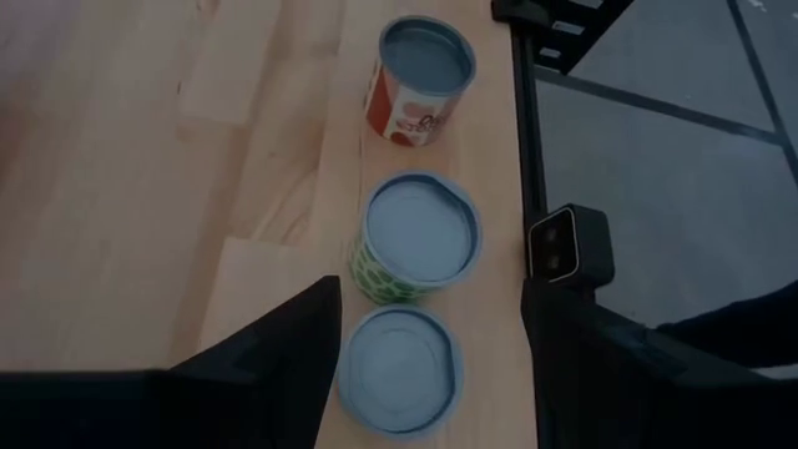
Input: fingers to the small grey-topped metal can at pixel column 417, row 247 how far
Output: 9.8 cm
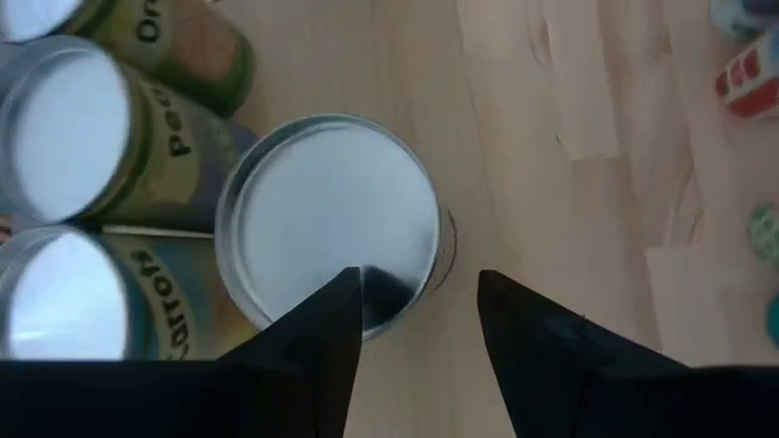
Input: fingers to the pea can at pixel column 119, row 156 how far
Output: 11.1 cm
